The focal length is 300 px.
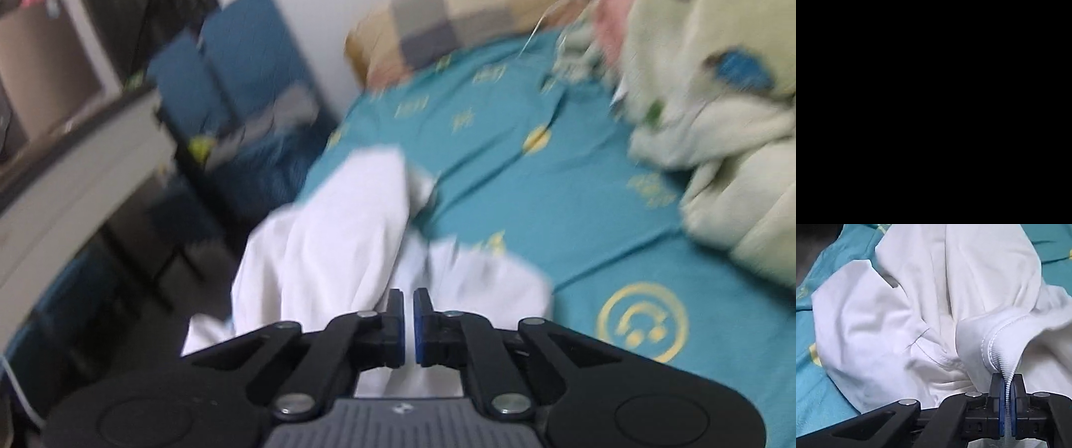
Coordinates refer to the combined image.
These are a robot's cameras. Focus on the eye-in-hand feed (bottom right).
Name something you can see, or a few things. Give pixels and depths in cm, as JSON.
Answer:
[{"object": "teal bed sheet", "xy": [1065, 237], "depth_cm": 63.6}, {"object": "white garment", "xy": [940, 294], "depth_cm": 31.6}]

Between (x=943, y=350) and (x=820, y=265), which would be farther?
(x=820, y=265)

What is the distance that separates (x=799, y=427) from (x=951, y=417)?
0.202 metres

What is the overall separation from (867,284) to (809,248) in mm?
1032

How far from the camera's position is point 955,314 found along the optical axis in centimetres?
31.0

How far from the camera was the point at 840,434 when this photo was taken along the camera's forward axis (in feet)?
0.276

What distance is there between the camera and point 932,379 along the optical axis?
0.243 m

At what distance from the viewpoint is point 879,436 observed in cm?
8.0

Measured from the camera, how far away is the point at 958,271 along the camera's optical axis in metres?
0.338

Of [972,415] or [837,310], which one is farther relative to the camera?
[837,310]

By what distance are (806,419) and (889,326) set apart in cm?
11.4

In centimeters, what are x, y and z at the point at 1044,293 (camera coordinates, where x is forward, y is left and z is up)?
(33.9, -12.9, 5.0)

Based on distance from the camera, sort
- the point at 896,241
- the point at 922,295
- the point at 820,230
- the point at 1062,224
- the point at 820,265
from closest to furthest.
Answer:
1. the point at 922,295
2. the point at 896,241
3. the point at 820,265
4. the point at 1062,224
5. the point at 820,230

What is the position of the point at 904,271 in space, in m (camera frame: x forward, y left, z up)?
(0.315, 0.032, 0.067)

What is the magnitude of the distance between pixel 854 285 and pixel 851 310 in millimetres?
27

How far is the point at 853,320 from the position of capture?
26.3 centimetres

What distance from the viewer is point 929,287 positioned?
30.6 centimetres

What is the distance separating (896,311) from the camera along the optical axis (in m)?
0.272
